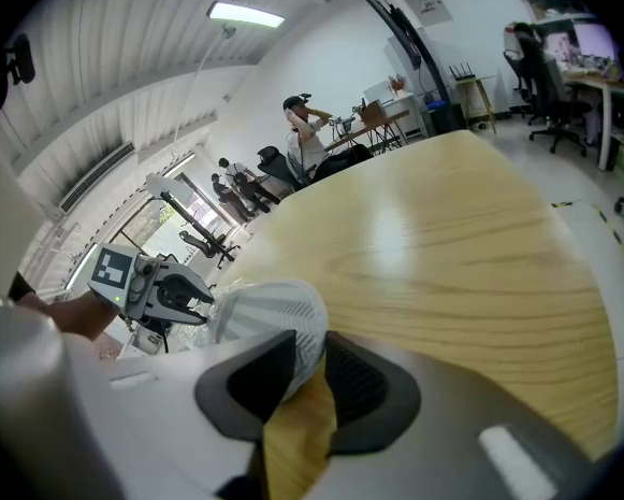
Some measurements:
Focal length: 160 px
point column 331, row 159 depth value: 1453 millimeters
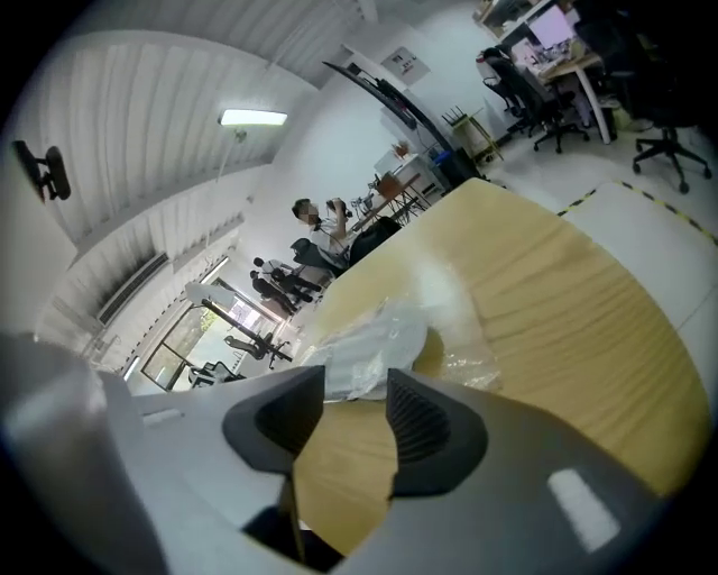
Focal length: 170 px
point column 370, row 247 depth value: 1525 millimeters
